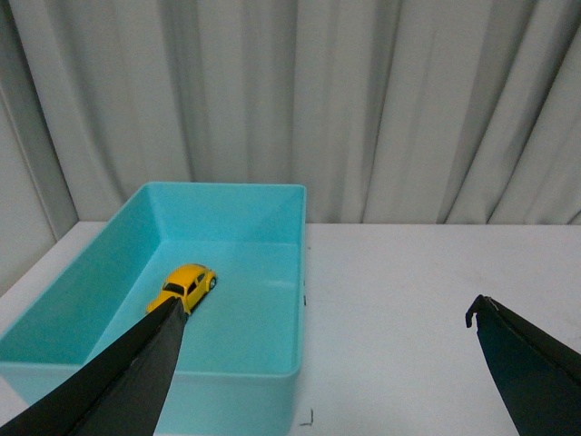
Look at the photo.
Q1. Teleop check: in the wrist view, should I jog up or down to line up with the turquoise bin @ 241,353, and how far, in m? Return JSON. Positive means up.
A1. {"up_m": -0.246}

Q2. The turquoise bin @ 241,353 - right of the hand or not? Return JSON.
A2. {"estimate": false}

